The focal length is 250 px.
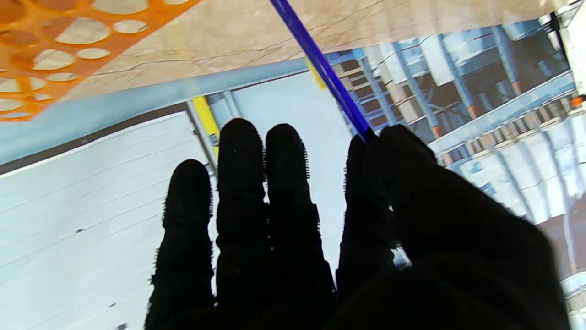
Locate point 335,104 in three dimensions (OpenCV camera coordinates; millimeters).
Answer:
(78, -109, 458)

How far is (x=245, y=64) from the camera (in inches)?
15.19

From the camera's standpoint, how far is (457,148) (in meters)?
0.552

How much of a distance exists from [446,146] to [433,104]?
9.7 cm

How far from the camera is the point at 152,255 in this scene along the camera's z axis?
332mm

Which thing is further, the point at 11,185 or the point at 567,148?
the point at 567,148

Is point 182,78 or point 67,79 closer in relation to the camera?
point 67,79

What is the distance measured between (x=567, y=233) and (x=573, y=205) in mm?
88

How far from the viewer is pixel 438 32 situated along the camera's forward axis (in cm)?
55.6

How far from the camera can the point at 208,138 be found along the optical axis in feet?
1.231

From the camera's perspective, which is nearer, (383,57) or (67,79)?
(67,79)

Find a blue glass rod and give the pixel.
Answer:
(320, 68)

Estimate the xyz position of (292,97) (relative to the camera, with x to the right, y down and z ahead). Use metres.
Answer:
(0.000, -0.115, 0.432)

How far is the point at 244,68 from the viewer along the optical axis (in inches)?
15.57

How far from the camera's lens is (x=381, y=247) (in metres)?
0.104

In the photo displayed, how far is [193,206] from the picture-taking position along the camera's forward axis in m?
0.100

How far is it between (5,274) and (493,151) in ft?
2.929

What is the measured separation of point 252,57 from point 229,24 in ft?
0.337
